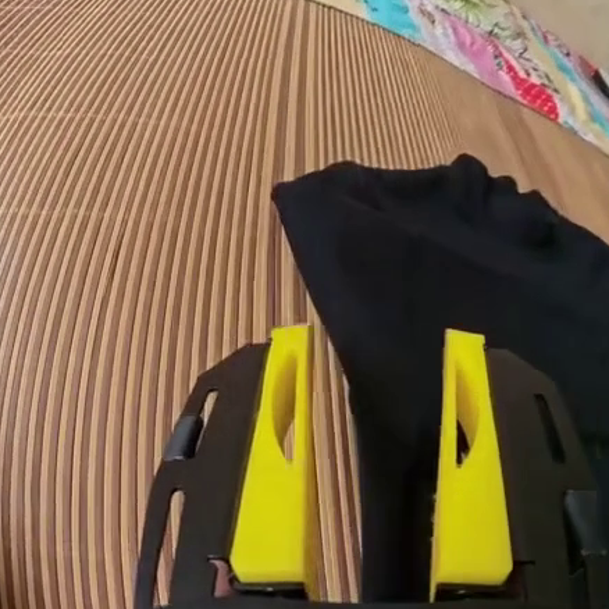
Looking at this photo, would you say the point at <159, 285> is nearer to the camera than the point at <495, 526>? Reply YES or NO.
NO
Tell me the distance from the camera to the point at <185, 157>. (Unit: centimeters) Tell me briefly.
Estimated at 29.1 centimeters.
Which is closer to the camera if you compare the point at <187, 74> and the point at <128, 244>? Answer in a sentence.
It looks like the point at <128, 244> is nearer.
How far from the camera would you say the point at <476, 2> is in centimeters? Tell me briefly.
79.8 centimeters from the camera.
